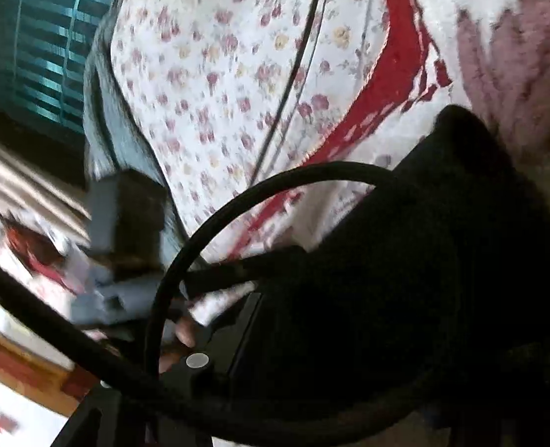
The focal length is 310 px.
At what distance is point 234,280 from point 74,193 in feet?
4.875

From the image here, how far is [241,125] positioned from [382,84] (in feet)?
0.829

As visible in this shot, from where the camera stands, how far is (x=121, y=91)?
0.606 metres

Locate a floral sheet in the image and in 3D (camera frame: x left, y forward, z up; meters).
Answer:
(223, 47), at (0.100, 0.464, 0.303)

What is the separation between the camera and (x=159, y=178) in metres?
0.705

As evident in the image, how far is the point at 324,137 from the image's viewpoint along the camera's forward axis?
42.6 cm

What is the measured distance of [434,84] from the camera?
204 mm

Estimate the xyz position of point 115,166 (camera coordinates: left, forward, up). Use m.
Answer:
(0.443, 0.748, 0.151)

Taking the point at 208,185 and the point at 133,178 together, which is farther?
the point at 208,185

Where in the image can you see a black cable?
[215, 221]

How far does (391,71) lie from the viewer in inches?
11.30

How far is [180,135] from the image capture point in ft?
1.991

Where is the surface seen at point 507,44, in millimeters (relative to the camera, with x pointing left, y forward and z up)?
(-66, 59, 55)

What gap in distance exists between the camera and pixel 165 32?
473 millimetres

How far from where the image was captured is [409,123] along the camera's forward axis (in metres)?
0.214

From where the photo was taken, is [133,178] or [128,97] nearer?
[133,178]

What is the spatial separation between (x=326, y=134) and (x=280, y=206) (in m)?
0.126

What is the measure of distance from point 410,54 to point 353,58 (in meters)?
0.104

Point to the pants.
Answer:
(421, 269)
